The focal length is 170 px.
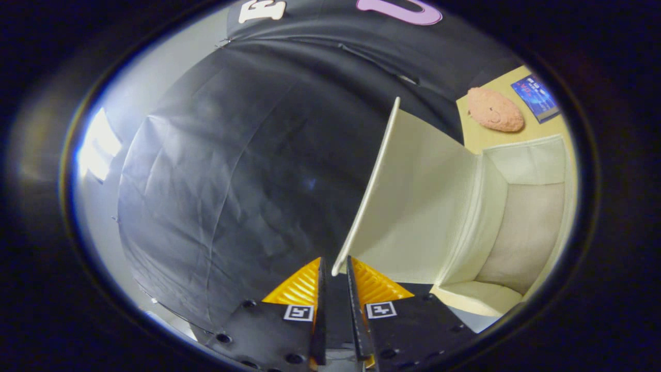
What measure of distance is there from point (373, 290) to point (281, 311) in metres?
0.057

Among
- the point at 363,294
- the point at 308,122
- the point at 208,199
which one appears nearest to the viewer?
the point at 363,294

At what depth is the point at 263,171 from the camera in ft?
1.310

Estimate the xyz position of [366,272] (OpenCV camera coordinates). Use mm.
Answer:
(24, 68, 112)

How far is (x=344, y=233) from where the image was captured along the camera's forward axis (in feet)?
1.421

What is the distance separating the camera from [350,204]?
44.7 centimetres

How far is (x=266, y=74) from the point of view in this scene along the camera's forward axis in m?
0.409

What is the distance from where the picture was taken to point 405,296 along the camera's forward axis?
2.96 inches

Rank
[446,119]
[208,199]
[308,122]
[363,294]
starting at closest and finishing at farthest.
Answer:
[363,294]
[208,199]
[308,122]
[446,119]

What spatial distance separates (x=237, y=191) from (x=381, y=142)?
44.4cm

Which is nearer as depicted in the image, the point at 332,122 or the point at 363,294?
the point at 363,294

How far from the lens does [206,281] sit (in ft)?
1.048

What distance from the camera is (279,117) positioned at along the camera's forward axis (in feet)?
1.375

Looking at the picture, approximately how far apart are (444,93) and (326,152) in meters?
0.648

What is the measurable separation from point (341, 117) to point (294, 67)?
0.991 feet

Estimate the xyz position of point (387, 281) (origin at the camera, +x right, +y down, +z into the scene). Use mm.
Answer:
(36, 69, 96)

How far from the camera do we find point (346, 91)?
1.554 ft

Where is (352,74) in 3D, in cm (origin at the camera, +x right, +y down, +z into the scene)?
(6.7, -50.3, 47.7)

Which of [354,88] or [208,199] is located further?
[354,88]

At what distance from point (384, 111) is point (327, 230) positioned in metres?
0.481

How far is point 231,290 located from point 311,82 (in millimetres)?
778

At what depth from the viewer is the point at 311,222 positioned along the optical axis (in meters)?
0.416
